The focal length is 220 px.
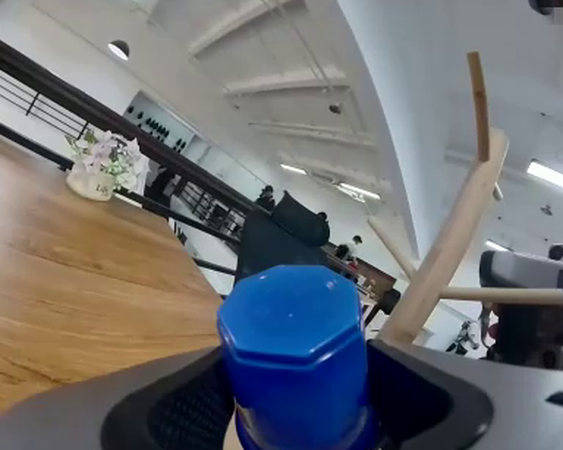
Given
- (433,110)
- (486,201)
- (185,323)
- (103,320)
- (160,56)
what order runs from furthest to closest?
(160,56)
(433,110)
(185,323)
(103,320)
(486,201)

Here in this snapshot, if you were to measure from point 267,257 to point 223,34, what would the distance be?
4930 mm

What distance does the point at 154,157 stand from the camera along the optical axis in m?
0.793

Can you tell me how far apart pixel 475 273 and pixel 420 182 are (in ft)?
10.649

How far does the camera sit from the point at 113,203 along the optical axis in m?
0.555

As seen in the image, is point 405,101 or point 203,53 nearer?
point 405,101

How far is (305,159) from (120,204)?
6.457 metres

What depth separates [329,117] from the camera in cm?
433.9

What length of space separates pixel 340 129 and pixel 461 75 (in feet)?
8.954

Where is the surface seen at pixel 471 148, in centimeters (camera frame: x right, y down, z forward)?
(283.6, -118.8, 259.3)

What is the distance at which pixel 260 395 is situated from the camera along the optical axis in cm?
6.6

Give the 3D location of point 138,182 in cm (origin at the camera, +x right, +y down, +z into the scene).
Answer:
(-38.3, -11.5, 54.0)

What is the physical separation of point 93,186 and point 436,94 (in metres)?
3.097

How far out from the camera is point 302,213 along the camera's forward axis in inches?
41.53

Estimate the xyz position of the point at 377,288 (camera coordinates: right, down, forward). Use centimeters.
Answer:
(241.4, 159.4, 515.1)

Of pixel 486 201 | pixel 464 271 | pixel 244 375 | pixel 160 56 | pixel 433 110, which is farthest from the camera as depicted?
pixel 160 56

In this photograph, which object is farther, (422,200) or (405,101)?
(422,200)

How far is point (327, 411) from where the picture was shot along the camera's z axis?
0.063m

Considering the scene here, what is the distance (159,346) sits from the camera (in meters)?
0.225

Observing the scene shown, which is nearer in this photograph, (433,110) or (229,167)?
(433,110)

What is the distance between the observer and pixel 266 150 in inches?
282.04

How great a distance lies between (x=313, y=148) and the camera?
5817 millimetres

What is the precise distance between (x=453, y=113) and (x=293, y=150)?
473.4cm
